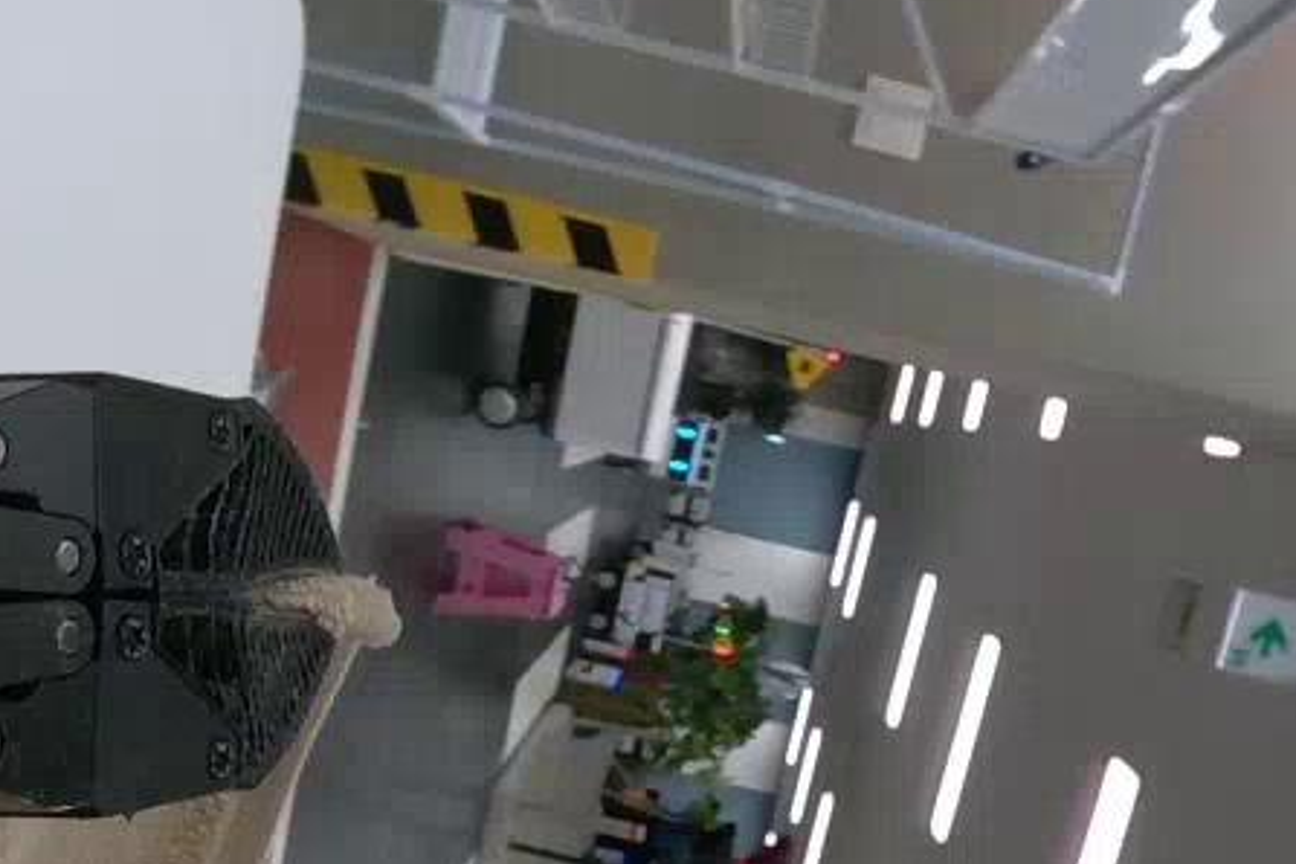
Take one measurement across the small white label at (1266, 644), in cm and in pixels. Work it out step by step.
Real size ≈ 23.3 cm
Edges: (1259, 679), (1278, 594)
Apparent size = √((1278 − 1259)² + (679 − 594)²) = 87 px
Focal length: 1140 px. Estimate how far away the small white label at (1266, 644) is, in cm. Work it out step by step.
Depth = focal length × real size / apparent size = 1140 × 23.3 / 87 = 305.3 cm
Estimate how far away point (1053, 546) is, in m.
5.902
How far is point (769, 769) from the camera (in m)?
10.791
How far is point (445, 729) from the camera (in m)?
5.084
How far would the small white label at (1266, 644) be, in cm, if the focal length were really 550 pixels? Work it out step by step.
Depth = focal length × real size / apparent size = 550 × 23.3 / 87 = 147.3 cm
